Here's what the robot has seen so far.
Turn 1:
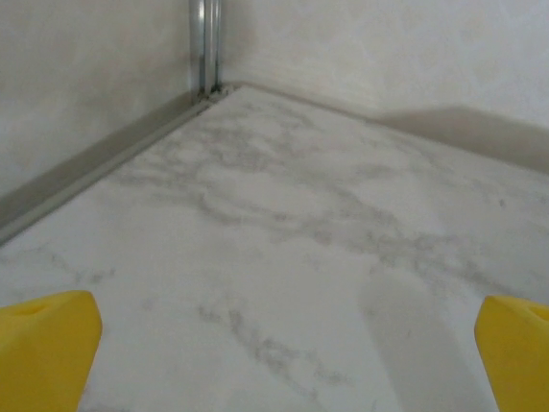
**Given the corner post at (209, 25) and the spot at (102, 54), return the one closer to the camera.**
the spot at (102, 54)

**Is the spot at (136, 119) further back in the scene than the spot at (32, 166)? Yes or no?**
yes

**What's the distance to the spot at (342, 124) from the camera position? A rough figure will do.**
451 mm

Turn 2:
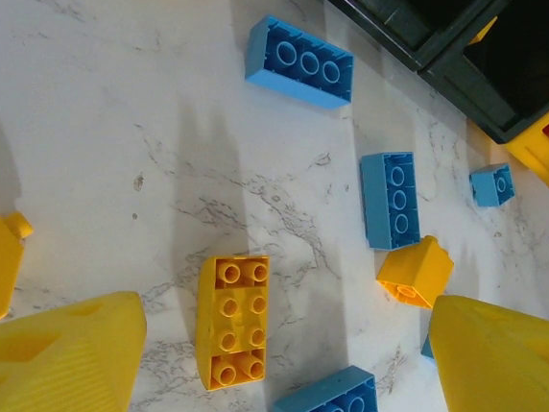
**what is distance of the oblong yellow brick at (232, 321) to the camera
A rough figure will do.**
186 mm

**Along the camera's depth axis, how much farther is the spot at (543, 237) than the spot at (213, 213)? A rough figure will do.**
211 mm

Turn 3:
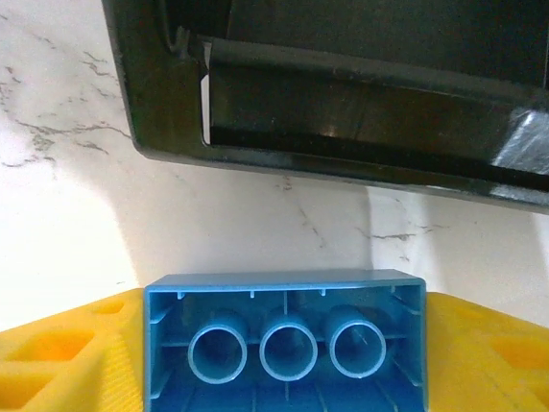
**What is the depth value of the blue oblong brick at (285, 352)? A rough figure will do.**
92 mm

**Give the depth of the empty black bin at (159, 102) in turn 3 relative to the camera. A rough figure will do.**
68 mm

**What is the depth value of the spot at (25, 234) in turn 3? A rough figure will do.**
106 mm

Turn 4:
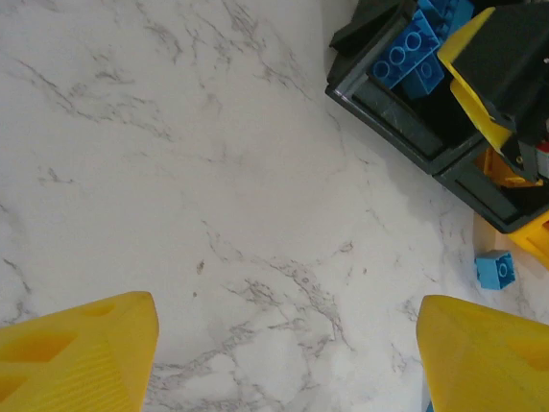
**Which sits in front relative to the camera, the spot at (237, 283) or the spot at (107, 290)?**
the spot at (107, 290)

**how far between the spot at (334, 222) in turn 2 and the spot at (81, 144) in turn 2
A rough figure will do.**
154 mm

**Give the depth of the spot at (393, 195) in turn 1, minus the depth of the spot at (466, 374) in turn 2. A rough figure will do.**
273 mm

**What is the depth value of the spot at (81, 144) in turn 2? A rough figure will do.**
169 mm

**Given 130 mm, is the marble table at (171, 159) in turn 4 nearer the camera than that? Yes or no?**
no

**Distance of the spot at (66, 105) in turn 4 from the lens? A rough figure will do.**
195 mm

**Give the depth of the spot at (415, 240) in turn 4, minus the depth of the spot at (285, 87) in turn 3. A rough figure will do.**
261 mm

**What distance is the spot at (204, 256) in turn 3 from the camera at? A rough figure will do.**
107 mm

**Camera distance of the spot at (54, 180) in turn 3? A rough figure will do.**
106 mm

